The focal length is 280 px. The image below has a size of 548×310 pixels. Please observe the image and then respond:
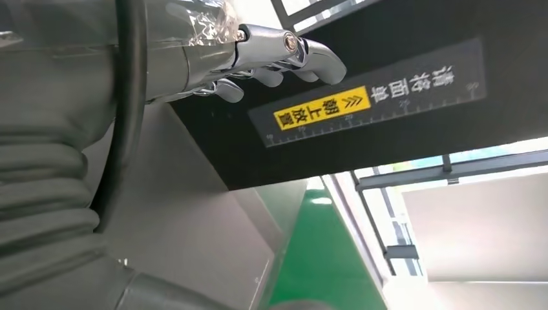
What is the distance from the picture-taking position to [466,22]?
188mm

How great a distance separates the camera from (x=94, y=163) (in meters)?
0.23

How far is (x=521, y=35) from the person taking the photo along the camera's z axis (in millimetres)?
183

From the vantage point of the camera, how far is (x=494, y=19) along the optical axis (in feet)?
0.60

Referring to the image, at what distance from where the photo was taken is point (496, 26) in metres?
0.18
